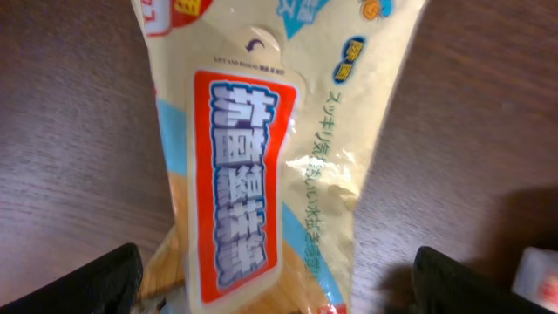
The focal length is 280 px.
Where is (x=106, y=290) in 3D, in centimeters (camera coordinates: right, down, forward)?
(-4.6, 3.7, 7.6)

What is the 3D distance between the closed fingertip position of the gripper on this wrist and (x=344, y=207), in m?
0.081

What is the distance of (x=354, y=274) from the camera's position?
0.190m

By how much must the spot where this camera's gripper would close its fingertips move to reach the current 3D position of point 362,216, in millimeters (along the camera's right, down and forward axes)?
(53, 2, 79)

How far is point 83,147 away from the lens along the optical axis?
0.162m

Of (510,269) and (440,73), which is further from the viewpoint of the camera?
(510,269)

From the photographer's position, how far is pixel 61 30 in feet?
0.455

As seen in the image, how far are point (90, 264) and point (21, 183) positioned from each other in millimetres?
144

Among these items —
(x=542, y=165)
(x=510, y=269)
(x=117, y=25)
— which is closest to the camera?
(x=117, y=25)

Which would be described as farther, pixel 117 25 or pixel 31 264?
pixel 31 264

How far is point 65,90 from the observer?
0.491 ft

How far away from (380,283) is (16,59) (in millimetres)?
251

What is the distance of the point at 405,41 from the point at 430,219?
0.349ft

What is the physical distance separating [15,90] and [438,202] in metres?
0.246

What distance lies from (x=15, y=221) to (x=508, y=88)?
30.1cm

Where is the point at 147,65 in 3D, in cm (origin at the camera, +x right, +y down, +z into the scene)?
(-6.6, -4.6, 14.4)

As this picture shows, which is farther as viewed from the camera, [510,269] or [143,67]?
[510,269]

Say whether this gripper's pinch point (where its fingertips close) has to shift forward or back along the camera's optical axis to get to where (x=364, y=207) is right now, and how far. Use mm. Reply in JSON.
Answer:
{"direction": "forward", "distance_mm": 76}

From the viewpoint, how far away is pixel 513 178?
0.161m

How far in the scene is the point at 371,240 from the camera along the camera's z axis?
18.0cm

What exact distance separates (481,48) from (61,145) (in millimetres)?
230

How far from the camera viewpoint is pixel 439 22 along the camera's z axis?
0.436ft

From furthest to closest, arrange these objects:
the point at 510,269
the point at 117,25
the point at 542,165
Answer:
the point at 510,269 > the point at 542,165 > the point at 117,25

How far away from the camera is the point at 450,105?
0.147 metres

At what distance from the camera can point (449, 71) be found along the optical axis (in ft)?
0.462

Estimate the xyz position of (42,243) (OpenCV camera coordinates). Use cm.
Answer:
(-15.7, 5.9, 18.8)

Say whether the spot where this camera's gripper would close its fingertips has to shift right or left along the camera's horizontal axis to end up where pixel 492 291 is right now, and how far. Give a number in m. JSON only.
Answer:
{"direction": "right", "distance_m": 0.049}
